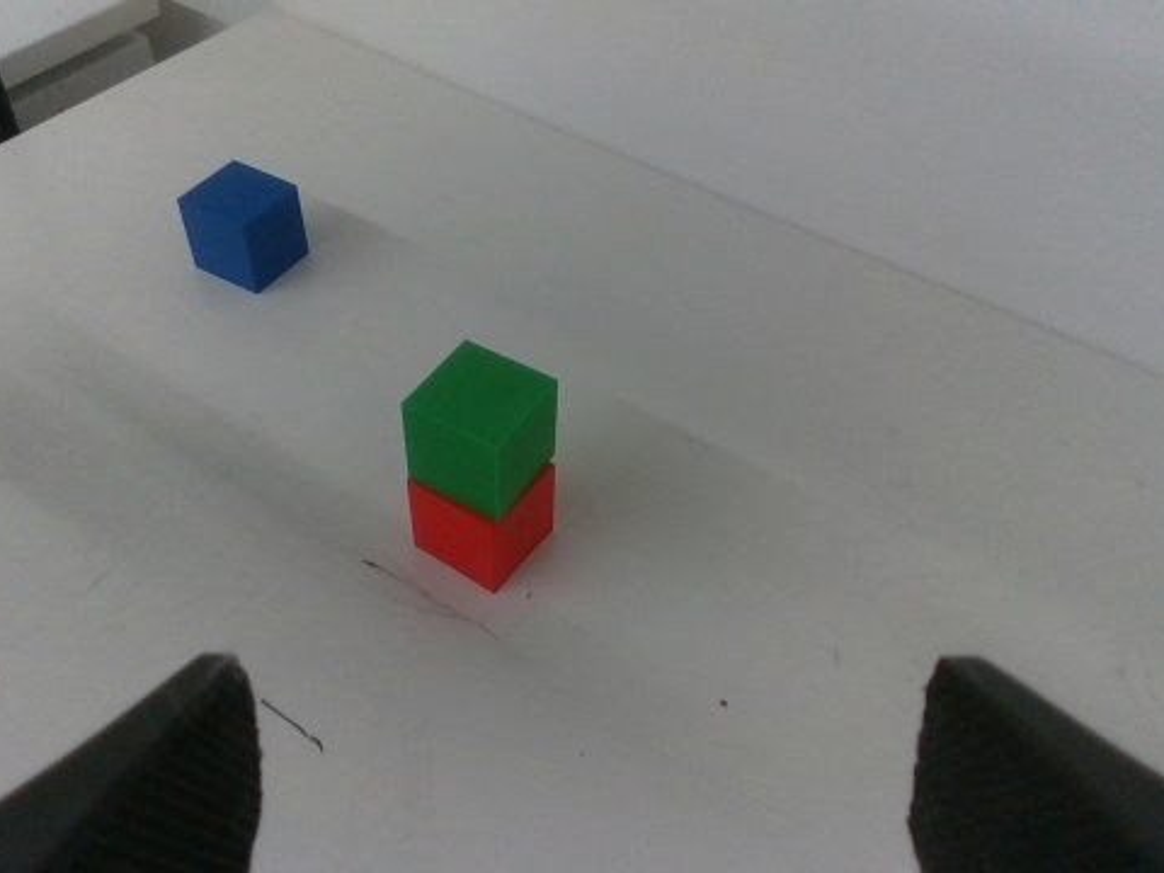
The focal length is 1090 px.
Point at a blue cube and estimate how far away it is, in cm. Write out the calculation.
Location: (238, 209)
Opposite edges: (194, 262), (297, 189)
Apparent size = sqrt((297 - 194)^2 + (262 - 189)^2) = 126 px
True size ≈ 8.1 cm
Distance = focal length * true size / apparent size = 1090 * 8.1 / 126 = 70.1 cm
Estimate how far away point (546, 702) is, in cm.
48.9
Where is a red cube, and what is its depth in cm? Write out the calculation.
Location: (481, 546)
Opposite edges: (416, 540), (551, 523)
Apparent size = sqrt((551 - 416)^2 + (540 - 523)^2) = 136 px
True size ≈ 6.7 cm
Distance = focal length * true size / apparent size = 1090 * 6.7 / 136 = 53.7 cm
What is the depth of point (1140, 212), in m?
0.59
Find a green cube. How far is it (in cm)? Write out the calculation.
Location: (481, 403)
Opposite edges: (412, 393), (547, 461)
Apparent size = sqrt((547 - 412)^2 + (461 - 393)^2) = 151 px
True size ≈ 7.0 cm
Distance = focal length * true size / apparent size = 1090 * 7.0 / 151 = 50.5 cm
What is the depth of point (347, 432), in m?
0.60
